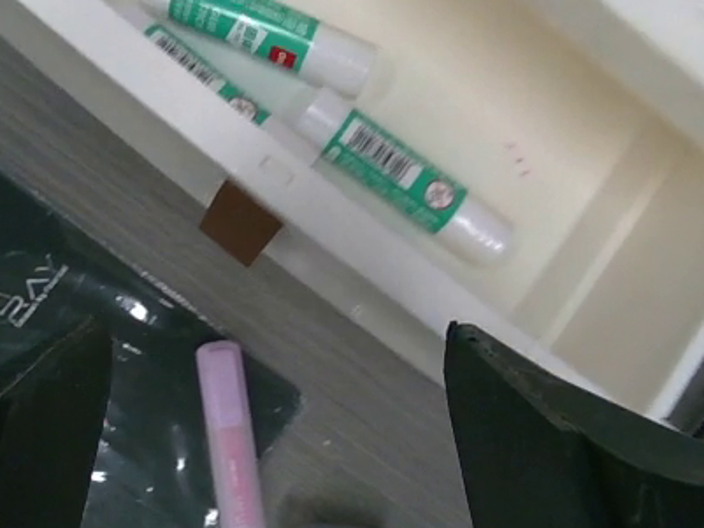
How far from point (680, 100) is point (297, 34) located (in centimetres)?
11.6

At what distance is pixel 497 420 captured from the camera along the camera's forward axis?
116mm

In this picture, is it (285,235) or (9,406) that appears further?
(285,235)

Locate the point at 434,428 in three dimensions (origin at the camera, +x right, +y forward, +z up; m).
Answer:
(0.047, 0.407, -0.096)

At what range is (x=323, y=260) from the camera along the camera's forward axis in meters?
0.190

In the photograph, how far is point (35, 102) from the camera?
37.1cm

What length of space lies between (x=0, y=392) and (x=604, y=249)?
22.0 centimetres

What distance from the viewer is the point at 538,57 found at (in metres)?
0.260

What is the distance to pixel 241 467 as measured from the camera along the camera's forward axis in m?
0.359

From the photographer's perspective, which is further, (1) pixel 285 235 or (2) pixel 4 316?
(2) pixel 4 316

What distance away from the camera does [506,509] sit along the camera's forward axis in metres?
0.111

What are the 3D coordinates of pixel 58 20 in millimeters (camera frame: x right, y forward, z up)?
(-73, 163, 60)

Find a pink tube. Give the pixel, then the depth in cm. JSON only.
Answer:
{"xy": [234, 448], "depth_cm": 35.9}

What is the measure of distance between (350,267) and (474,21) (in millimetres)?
129

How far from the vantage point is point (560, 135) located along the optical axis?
0.261 m

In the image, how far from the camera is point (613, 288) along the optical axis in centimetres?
24.7

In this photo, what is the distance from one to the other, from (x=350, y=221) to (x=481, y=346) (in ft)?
0.188

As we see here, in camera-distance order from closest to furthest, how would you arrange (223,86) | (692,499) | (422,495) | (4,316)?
(692,499) < (223,86) < (4,316) < (422,495)
